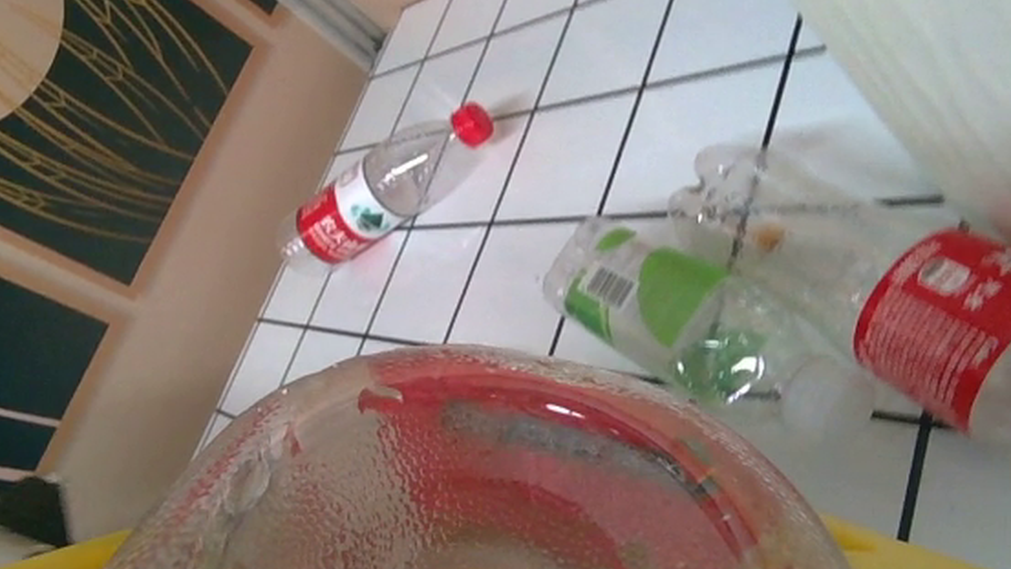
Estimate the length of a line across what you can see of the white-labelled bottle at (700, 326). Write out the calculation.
Real size: about 16.0 cm
Edges: (569, 242), (858, 429)
Size in pixels = sqrt((858 - 569)^2 + (429 - 242)^2) = 344 px
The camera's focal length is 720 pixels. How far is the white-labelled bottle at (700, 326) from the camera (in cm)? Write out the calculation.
Distance from the camera = focal length * real size / size in pixels = 720 * 16.0 / 344 = 33.5 cm
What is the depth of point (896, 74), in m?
0.205
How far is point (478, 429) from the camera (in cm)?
7.8
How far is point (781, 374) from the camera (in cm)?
29.7
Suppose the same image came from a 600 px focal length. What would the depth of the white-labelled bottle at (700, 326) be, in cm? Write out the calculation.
Distance from the camera = focal length * real size / size in pixels = 600 * 16.0 / 344 = 27.9 cm
